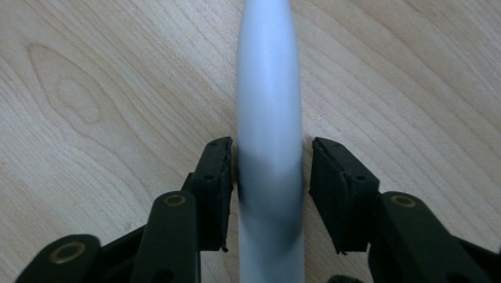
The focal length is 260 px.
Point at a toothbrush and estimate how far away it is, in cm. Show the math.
Position in the image: (268, 91)
Endpoints: (238, 142), (301, 140)
Size in the image = sqrt((301 - 238)^2 + (142 - 140)^2) = 63 px
Physical size: about 2.1 cm
Distance from the camera = focal length * physical size / size in the image = 260 * 2.1 / 63 = 8.7 cm
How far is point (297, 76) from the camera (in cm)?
8.9
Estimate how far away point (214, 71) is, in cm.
11.1
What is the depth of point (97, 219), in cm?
11.4
